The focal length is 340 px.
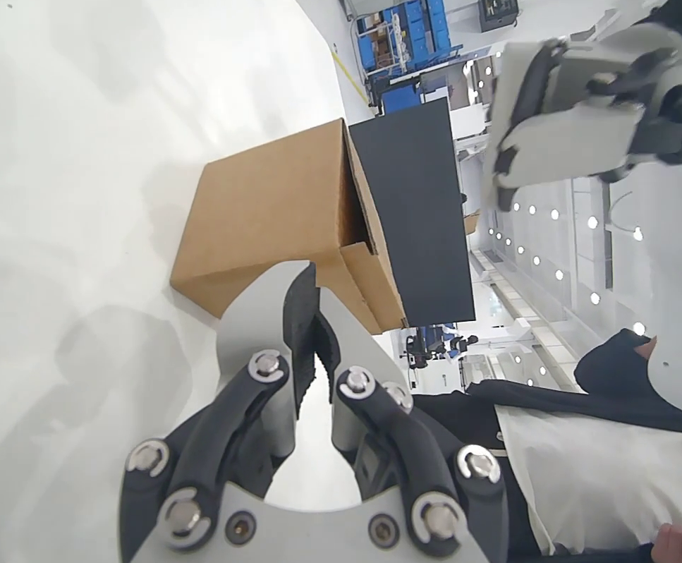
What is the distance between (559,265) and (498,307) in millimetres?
1285

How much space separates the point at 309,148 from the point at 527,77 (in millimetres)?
84

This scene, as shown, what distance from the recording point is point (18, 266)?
86 millimetres

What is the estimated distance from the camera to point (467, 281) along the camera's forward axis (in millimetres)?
1186

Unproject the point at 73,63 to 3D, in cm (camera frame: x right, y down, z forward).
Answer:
(-9.9, -8.2, 11.4)

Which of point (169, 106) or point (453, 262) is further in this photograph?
point (453, 262)

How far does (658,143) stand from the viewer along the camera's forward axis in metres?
0.12

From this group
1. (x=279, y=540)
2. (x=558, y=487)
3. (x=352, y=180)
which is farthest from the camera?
(x=558, y=487)

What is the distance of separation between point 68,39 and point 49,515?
0.16 metres

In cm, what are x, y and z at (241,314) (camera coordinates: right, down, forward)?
(-2.8, 0.9, 9.4)

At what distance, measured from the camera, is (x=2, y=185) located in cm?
8.5

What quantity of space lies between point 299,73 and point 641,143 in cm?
36.4

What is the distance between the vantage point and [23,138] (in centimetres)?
9.3

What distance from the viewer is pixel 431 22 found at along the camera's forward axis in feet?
21.00

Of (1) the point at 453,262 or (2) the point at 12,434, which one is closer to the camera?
(2) the point at 12,434

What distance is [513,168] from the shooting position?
11.6 cm

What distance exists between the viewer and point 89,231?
0.11 metres
